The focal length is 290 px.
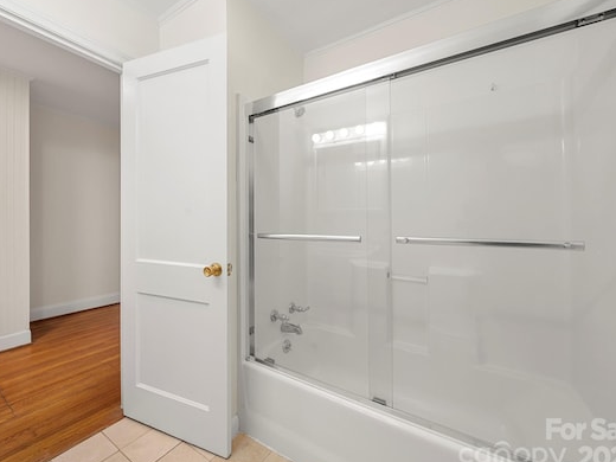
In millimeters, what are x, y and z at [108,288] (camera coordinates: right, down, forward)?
(-2712, 777, 3735)

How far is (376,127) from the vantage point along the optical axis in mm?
1561

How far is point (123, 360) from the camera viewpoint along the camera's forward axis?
161 centimetres

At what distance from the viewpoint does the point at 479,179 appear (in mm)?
1667

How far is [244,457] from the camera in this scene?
4.55 ft

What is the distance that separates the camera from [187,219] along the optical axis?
1.44 m

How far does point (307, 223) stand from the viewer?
5.95 feet

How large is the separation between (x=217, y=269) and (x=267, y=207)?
528mm

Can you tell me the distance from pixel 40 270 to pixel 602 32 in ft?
15.1

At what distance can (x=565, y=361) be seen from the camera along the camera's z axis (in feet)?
4.48

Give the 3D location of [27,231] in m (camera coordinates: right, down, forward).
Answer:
(-2.65, 0.01, 2.56)

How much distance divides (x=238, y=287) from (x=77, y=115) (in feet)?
11.2

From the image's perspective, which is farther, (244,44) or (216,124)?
(244,44)

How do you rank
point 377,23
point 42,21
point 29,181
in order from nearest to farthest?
point 42,21
point 377,23
point 29,181

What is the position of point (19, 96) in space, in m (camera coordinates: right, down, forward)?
(-2.61, -1.21, 2.46)

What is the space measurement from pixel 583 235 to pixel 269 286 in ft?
4.89

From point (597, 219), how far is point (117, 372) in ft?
9.62

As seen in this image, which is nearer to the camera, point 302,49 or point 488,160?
point 488,160

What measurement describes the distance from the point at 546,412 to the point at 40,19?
293 cm

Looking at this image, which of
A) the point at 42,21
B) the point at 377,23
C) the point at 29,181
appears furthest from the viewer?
the point at 29,181

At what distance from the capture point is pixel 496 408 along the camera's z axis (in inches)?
55.5

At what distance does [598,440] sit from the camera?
1.12m
